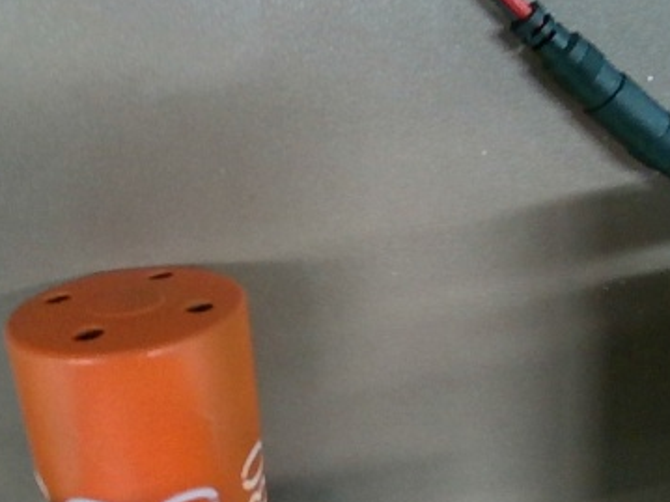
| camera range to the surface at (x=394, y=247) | 6 inches. |
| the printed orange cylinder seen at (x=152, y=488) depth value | 5 inches. |
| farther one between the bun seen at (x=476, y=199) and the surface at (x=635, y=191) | No bun in this image. |
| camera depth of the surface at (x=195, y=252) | 6 inches. |
